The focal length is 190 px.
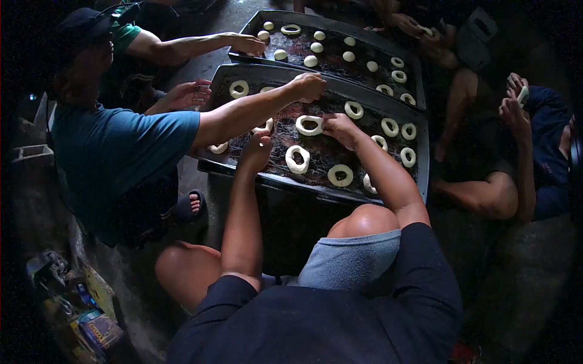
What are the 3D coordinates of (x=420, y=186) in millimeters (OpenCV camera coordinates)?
(445, 19, 569)

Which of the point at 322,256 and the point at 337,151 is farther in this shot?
the point at 337,151

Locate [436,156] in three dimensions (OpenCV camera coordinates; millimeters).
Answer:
(612, -107, 645)

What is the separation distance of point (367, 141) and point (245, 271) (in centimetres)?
40.9

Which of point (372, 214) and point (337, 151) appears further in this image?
point (337, 151)

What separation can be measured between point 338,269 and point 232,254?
0.211 meters

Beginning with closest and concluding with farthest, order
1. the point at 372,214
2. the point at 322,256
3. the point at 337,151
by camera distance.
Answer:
1. the point at 372,214
2. the point at 322,256
3. the point at 337,151

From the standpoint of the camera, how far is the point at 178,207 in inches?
23.44

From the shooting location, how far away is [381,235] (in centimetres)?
27.2

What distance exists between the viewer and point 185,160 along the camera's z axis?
681 mm

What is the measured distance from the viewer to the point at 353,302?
0.252 metres

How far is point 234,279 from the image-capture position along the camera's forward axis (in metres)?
0.327

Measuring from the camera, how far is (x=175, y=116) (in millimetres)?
267

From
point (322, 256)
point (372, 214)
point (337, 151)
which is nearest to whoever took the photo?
point (372, 214)

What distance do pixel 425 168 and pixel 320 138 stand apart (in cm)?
40.2

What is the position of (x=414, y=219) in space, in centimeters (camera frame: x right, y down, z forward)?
(23.0, 7.5, 30.9)

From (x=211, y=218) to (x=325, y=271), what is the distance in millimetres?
509

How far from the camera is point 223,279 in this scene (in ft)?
1.074

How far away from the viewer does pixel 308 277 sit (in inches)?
16.22

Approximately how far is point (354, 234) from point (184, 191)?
680 mm

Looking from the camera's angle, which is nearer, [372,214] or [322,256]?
[372,214]

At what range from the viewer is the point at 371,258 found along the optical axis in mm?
276

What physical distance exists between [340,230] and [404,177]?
18.9 cm
